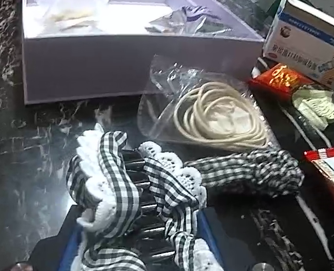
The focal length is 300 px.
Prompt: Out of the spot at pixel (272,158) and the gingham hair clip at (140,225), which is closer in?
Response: the gingham hair clip at (140,225)

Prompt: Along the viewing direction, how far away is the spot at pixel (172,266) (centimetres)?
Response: 8.9 cm

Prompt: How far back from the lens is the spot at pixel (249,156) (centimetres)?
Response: 19.9 cm

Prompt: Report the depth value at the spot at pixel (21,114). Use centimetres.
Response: 20.6 cm

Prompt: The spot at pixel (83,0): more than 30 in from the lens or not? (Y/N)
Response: N

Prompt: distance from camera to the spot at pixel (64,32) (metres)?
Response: 0.297 m

